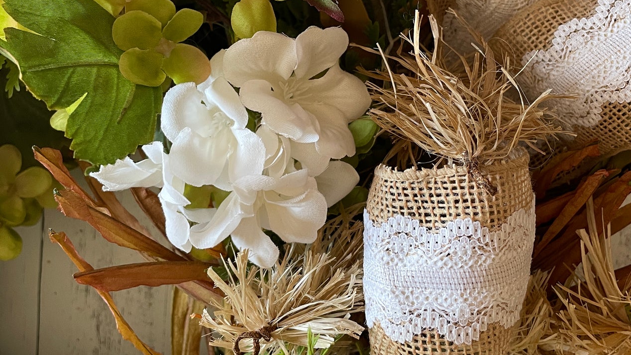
width of the white hydrangea bloom at pixel x=248, y=157 in scene: 6.5 centimetres
the lace edging at pixel x=445, y=275 depth (from camera): 28.0 centimetres
grip width for the lace edging at pixel x=445, y=275: 3.3 centimetres
distance from the white hydrangea bloom at pixel x=248, y=157 to the lace edging at pixel x=445, y=275: 6.5 centimetres
